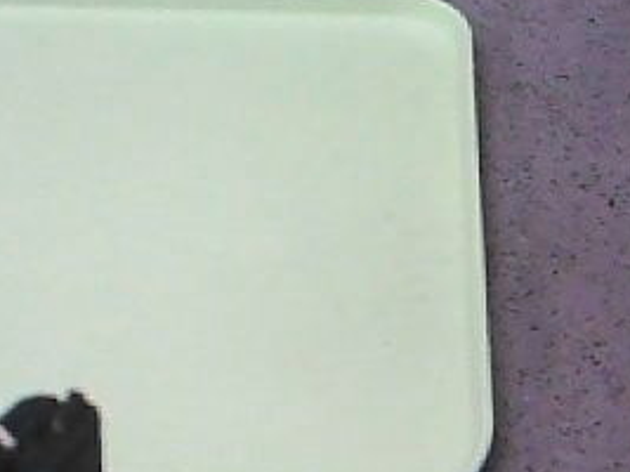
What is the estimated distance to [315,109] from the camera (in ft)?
1.504

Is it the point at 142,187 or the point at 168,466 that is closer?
the point at 168,466

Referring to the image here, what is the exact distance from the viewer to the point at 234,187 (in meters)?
0.426

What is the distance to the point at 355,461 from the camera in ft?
1.117

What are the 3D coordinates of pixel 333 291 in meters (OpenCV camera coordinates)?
(0.006, 0.018, 0.388)

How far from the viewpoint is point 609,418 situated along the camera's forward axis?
1.151 ft

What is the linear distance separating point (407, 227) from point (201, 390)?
96 millimetres

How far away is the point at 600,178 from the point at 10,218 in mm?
215

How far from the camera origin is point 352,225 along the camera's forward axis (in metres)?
0.410

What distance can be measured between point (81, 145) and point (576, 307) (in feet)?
0.641

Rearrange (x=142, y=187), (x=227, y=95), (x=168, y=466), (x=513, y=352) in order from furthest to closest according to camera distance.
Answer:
(x=227, y=95) > (x=142, y=187) > (x=513, y=352) > (x=168, y=466)

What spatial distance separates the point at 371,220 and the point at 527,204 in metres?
0.058

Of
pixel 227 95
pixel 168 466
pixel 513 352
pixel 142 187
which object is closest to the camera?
pixel 168 466

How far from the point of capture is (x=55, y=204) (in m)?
0.422

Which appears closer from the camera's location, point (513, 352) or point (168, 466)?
point (168, 466)

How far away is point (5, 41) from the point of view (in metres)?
0.497

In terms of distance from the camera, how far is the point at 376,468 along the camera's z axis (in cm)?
33.8

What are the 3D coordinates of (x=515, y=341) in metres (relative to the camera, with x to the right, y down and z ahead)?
(0.064, 0.033, 0.373)

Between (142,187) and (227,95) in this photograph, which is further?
(227,95)

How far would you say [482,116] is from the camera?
457 millimetres

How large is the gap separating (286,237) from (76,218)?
2.98 inches

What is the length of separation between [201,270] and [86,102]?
10.8cm

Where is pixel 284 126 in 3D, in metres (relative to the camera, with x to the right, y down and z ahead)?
(-0.012, -0.043, 0.451)
